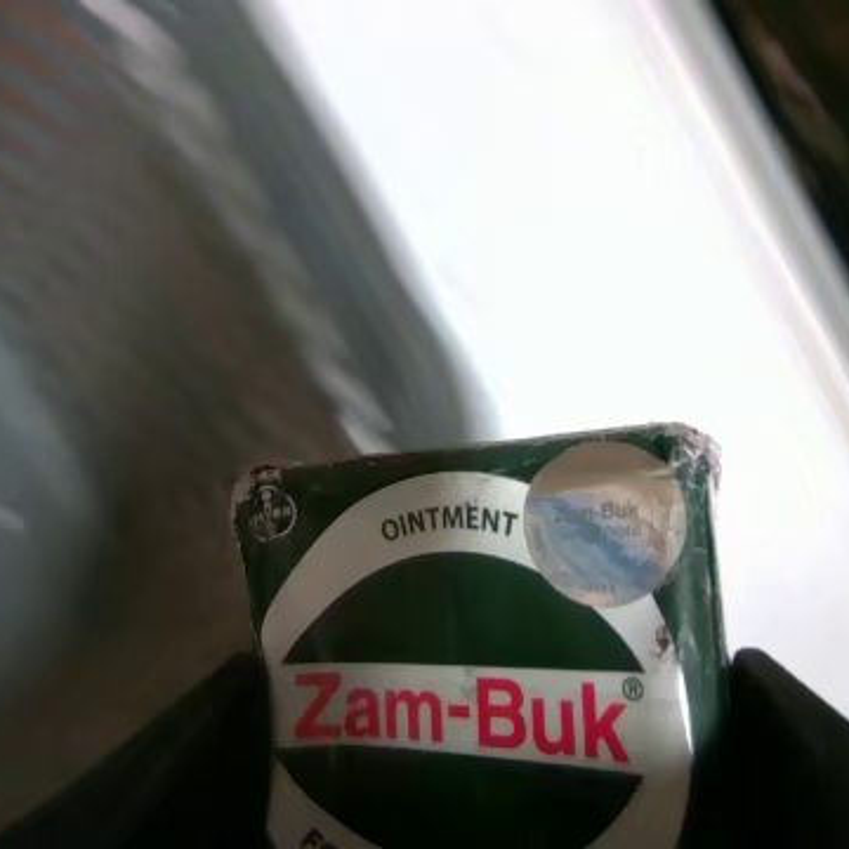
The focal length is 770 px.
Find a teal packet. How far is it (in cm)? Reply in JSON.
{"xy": [484, 578], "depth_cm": 8.3}
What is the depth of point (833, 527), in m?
0.449
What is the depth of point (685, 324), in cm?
41.0
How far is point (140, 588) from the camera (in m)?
0.406
